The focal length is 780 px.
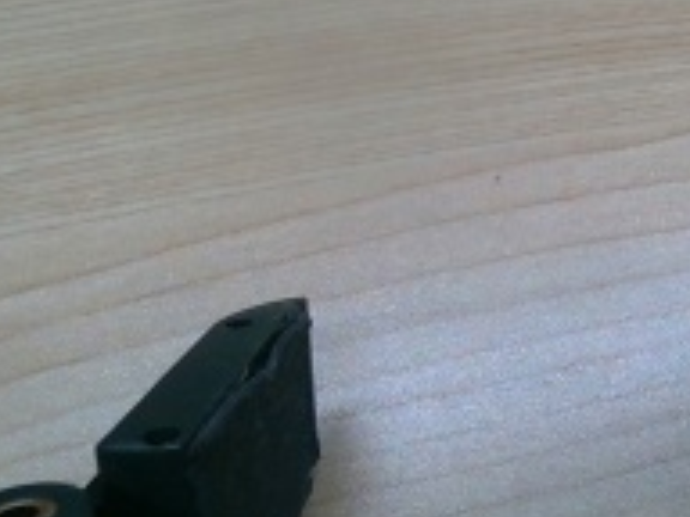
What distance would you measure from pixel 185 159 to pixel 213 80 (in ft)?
0.062

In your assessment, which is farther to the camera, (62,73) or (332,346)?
(62,73)

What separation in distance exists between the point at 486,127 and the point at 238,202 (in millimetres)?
44

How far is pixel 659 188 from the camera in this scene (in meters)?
0.125

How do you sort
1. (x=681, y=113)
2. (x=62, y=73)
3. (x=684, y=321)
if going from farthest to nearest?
(x=62, y=73) → (x=681, y=113) → (x=684, y=321)

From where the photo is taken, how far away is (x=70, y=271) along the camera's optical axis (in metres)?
0.133

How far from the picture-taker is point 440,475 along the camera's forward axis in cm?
10.4

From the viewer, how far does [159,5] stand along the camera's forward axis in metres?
0.165

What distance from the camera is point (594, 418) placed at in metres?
0.105

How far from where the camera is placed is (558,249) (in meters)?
0.121

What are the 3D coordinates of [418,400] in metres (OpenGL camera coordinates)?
(0.011, -0.020, -0.111)

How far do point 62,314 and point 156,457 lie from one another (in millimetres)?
67

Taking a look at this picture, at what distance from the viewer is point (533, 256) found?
0.397 ft

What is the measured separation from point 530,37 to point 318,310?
0.069 m

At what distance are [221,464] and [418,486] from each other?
0.131ft

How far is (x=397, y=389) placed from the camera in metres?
0.112

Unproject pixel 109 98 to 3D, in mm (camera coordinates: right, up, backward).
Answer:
(-41, 29, -153)

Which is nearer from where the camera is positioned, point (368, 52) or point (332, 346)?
point (332, 346)

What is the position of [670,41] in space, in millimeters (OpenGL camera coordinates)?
(62, 42, -142)

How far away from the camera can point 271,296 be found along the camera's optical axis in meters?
0.124

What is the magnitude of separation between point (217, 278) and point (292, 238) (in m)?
0.013

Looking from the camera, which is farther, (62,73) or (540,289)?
(62,73)

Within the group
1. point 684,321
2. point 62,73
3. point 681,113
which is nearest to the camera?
point 684,321
